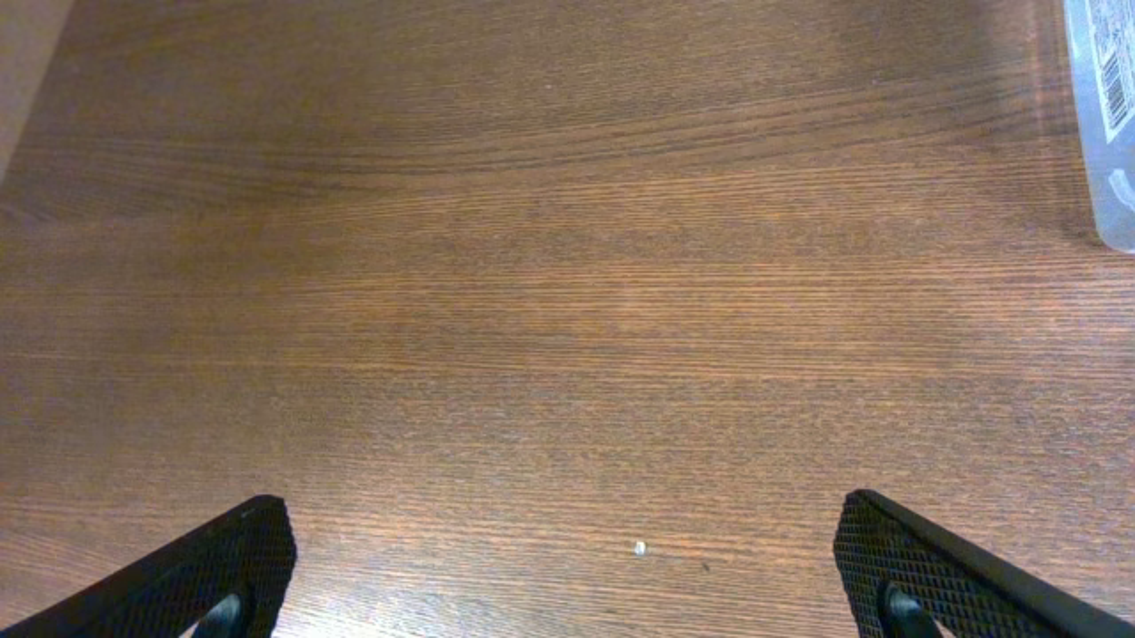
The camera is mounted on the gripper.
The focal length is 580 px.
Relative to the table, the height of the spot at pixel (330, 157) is 0 cm.
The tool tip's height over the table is 15 cm.
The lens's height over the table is 24 cm.
